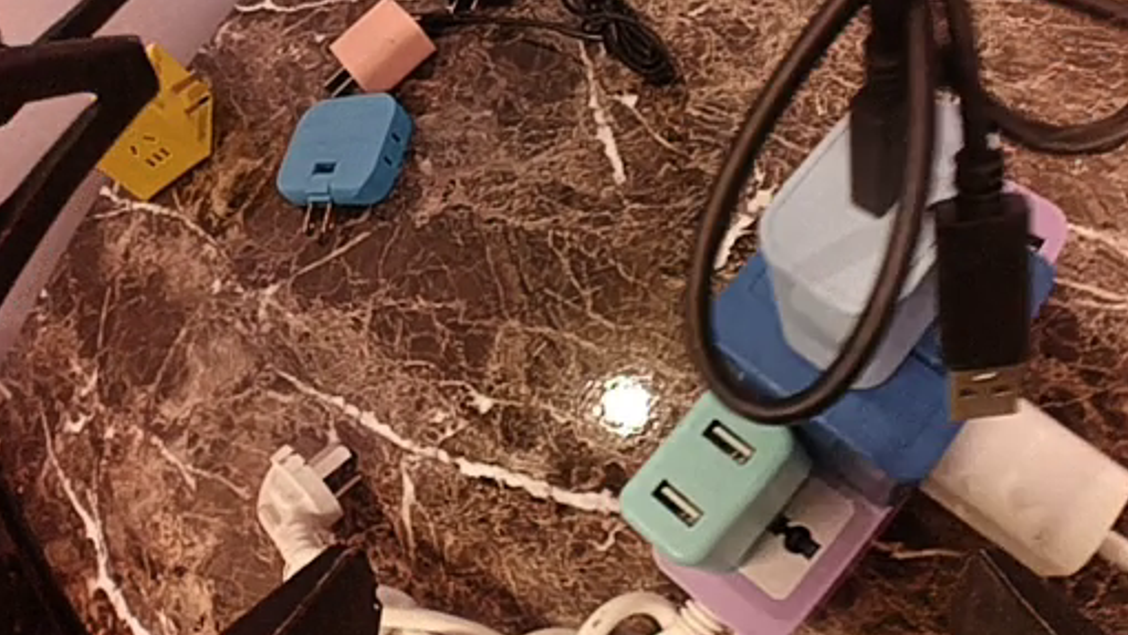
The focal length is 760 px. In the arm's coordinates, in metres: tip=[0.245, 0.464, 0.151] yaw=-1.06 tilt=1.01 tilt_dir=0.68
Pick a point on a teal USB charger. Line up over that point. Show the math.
Teal USB charger: pixel (708, 494)
Spot straight below the gripper: (772, 609)
Error right in the picture ≈ -0.008 m
Error up in the picture ≈ 0.025 m
Picture right, in the arm's axes = (cos(yaw), sin(yaw)) = (cos(-1.06), sin(-1.06)) = (0.489, -0.872)
Picture up, in the arm's axes = (-sin(yaw), cos(yaw)) = (0.872, 0.489)
Move = error right × picture right + error up × picture up = -0.008 × (0.489, -0.872) + 0.025 × (0.872, 0.489) = (0.018, 0.019) m
New position = tip + move = (0.245, 0.464) + (0.018, 0.019) = (0.263, 0.483) m
Distance to move = √(0.018² + 0.019²) = 0.026 m
Already lined up (within 0.02 m)? 0.026 ≥ 0.02, so no
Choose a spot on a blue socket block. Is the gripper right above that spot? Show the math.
Blue socket block: pixel (885, 434)
Spot straight below the gripper: (772, 609)
Error right in the picture ≈ 0.031 m
Error up in the picture ≈ 0.032 m
Picture right, in the arm's axes = (cos(yaw), sin(yaw)) = (cos(-1.06), sin(-1.06)) = (0.489, -0.872)
Picture up, in the arm's axes = (-sin(yaw), cos(yaw)) = (0.872, 0.489)
Move = error right × picture right + error up × picture up = 0.031 × (0.489, -0.872) + 0.032 × (0.872, 0.489) = (0.043, -0.011) m
New position = tip + move = (0.245, 0.464) + (0.043, -0.011) = (0.288, 0.453) m
Distance to move = √(0.043² + (-0.011)²) = 0.044 m
Lined up (within 0.02 m)? 0.044 ≥ 0.02, so no
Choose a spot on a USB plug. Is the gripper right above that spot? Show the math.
USB plug: pixel (983, 235)
Spot straight below the gripper: (772, 609)
Error right in the picture ≈ 0.048 m
Error up in the picture ≈ 0.045 m
Picture right, in the arm's axes = (cos(yaw), sin(yaw)) = (cos(-1.06), sin(-1.06)) = (0.489, -0.872)
Picture up, in the arm's axes = (-sin(yaw), cos(yaw)) = (0.872, 0.489)
Move = error right × picture right + error up × picture up = 0.048 × (0.489, -0.872) + 0.045 × (0.872, 0.489) = (0.063, -0.020) m
New position = tip + move = (0.245, 0.464) + (0.063, -0.020) = (0.308, 0.444) m
Distance to move = √(0.063² + (-0.020)²) = 0.066 m
Lined up (within 0.02 m)? 0.066 ≥ 0.02, so no
